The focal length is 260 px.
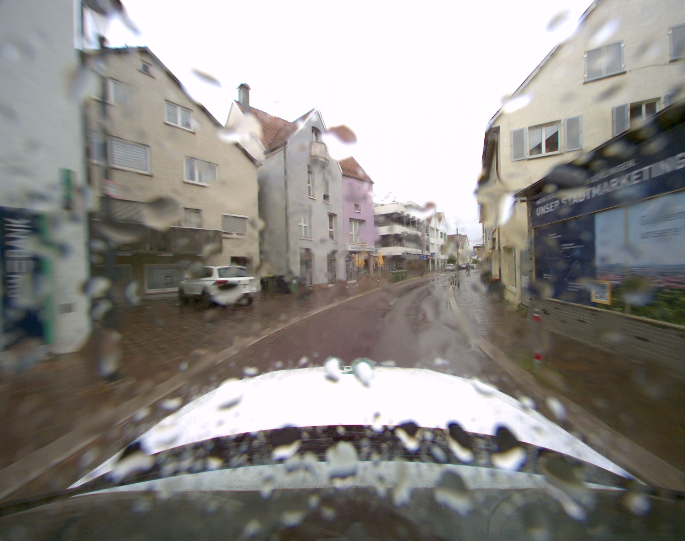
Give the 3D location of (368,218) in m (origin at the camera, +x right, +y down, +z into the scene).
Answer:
(1.96, -4.61, 23.60)

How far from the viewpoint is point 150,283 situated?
1251cm

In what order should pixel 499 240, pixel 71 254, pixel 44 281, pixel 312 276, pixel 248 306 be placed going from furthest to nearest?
pixel 312 276, pixel 499 240, pixel 248 306, pixel 71 254, pixel 44 281

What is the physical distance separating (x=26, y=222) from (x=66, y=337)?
79.5 inches

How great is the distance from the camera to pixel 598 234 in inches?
188

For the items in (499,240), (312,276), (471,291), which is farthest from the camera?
(312,276)

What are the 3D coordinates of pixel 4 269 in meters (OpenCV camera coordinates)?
(-5.41, 0.00, 4.04)

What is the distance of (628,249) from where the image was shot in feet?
13.7

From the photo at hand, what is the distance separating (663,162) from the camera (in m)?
3.60

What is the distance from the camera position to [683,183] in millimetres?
3339

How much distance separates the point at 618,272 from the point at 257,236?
639 inches

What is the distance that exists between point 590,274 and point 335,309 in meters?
7.06

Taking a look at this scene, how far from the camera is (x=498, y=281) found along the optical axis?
12442mm

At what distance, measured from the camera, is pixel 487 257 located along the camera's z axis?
23751 mm

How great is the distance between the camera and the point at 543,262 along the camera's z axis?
256 inches

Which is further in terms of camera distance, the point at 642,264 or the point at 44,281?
the point at 44,281

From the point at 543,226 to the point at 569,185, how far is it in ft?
4.00

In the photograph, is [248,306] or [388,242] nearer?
[248,306]

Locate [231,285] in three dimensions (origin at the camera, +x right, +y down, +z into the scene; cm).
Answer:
(-429, 61, 952)

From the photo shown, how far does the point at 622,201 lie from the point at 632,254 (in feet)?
2.91

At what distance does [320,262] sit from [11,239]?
14.7 metres

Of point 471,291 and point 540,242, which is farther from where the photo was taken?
point 471,291

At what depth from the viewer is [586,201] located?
16.3 feet
